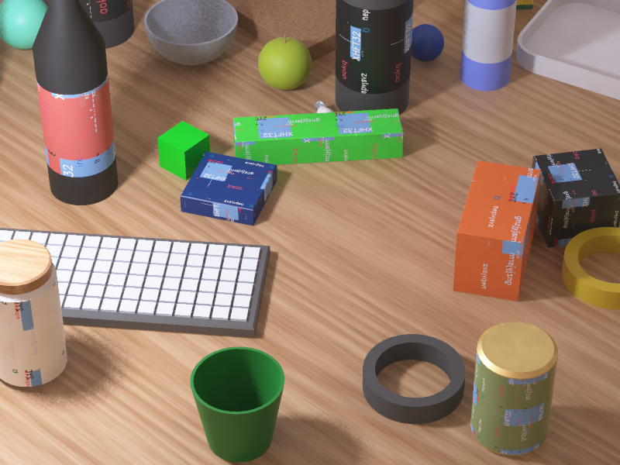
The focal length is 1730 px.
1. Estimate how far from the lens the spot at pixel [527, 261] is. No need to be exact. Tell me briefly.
Around 1.8 metres.
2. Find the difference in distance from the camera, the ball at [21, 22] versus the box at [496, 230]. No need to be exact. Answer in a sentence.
That's about 0.3 metres.
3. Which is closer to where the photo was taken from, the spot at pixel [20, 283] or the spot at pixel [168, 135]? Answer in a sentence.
The nearer one is the spot at pixel [20, 283].
